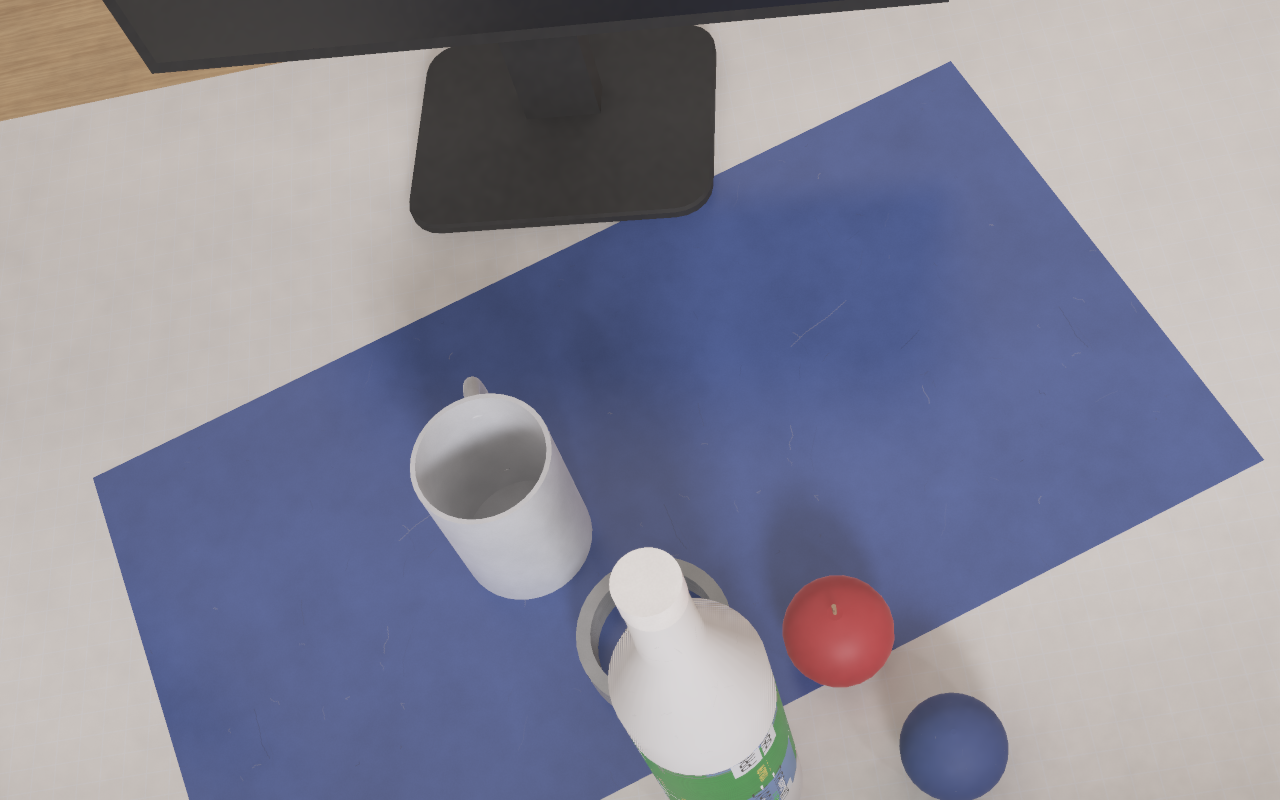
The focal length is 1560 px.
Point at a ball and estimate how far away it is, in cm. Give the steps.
Location: (953, 747)
Endpoints: (899, 746), (1008, 746)
Apparent span = 1008 - 899 = 109 px
Actual span ≈ 5.7 cm
Distance = focal length · actual span / apparent span = 1560 · 5.7 / 109 = 81.6 cm
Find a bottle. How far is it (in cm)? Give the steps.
Location: (697, 689)
Endpoints: (613, 706), (767, 658)
Apparent span = √((767 - 613)² + (706 - 658)²) = 161 px
Actual span ≈ 7.4 cm
Distance = focal length · actual span / apparent span = 1560 · 7.4 / 161 = 71.7 cm
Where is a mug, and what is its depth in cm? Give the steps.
Location: (490, 478)
Endpoints: (443, 533), (558, 451)
Apparent span = √((558 - 443)² + (533 - 451)²) = 141 px
Actual span ≈ 8.0 cm
Distance = focal length · actual span / apparent span = 1560 · 8.0 / 141 = 88.5 cm
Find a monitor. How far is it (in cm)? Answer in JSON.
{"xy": [493, 129], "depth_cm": 113.6}
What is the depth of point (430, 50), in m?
1.20
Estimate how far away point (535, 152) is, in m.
1.12
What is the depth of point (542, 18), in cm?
102.6
